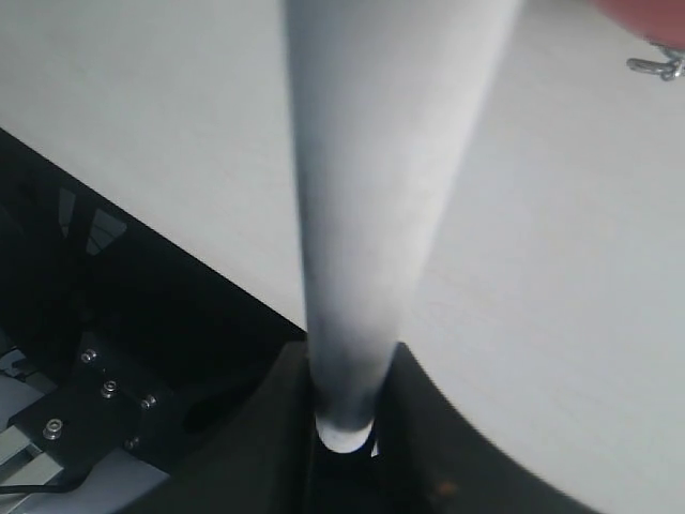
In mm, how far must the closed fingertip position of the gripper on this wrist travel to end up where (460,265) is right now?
157

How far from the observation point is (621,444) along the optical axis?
258 millimetres

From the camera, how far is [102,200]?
35.0 cm

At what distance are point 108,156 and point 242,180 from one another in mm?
98

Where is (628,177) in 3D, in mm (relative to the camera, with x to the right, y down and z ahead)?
(122, -25, 225)

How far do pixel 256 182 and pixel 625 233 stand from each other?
0.186 metres

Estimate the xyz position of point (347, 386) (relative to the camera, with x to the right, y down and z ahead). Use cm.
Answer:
(0.1, 2.9, 10.1)

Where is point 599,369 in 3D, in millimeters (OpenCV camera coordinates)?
(122, 63, 252)

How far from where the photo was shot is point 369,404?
4.19 inches

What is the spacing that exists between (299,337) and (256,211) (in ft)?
0.262

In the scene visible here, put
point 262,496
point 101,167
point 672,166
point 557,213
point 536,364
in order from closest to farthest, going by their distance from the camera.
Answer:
point 262,496 < point 672,166 < point 557,213 < point 536,364 < point 101,167

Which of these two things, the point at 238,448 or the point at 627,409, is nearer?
the point at 238,448

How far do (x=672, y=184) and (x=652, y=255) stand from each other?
31 mm

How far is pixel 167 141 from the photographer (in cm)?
31.3

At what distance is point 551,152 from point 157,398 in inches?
10.79

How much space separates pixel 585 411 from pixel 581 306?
0.055 m

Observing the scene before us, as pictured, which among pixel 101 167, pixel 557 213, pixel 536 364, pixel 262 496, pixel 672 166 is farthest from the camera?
pixel 101 167

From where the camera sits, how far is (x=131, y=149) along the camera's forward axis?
0.326 meters

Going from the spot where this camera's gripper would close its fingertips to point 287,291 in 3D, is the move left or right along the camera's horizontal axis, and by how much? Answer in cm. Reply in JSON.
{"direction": "left", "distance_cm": 3.3}

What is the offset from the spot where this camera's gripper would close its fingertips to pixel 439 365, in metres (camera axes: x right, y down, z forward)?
(0.051, 0.036, 0.165)

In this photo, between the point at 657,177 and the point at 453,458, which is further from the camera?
the point at 657,177

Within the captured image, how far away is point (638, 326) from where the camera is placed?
0.240 m

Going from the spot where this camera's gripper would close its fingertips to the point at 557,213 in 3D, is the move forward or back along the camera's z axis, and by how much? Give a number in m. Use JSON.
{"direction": "forward", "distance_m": 0.120}

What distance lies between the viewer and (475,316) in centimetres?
26.9

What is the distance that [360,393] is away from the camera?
0.103 metres

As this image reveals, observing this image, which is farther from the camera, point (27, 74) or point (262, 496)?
point (27, 74)

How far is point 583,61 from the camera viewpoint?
0.721 ft
